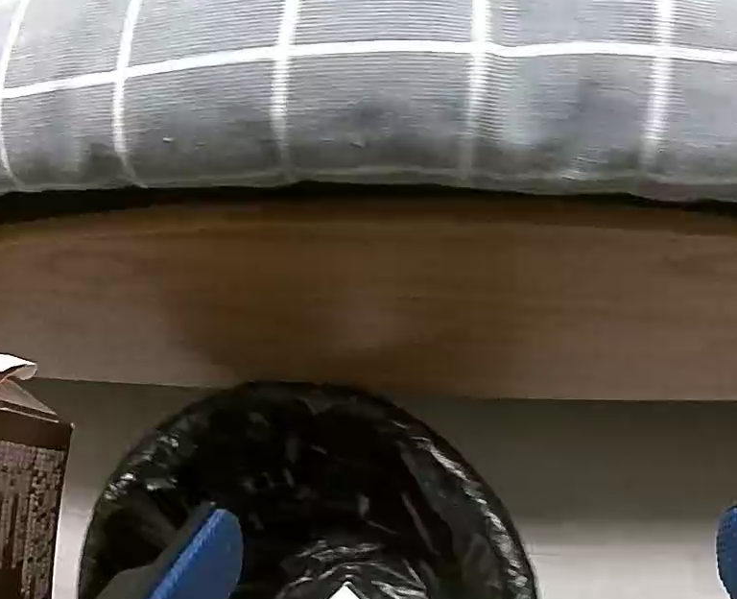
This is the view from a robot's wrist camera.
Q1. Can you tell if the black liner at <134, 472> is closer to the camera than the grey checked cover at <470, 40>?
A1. No.

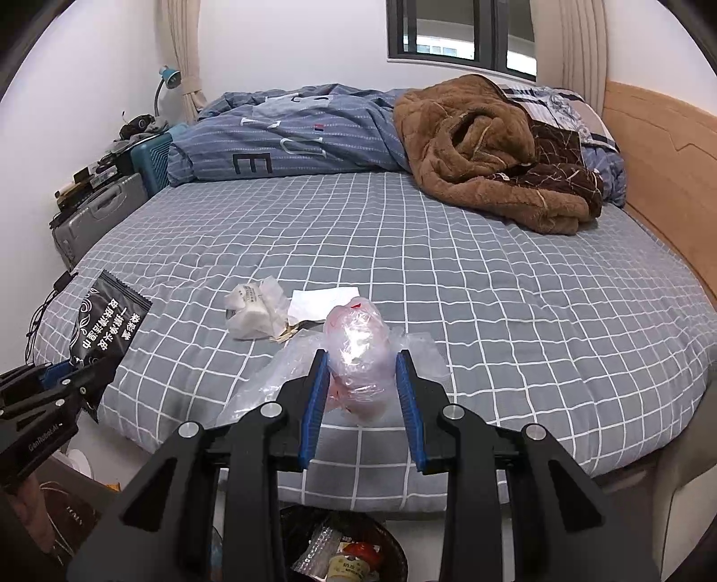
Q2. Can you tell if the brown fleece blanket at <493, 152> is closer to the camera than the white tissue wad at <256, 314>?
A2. No.

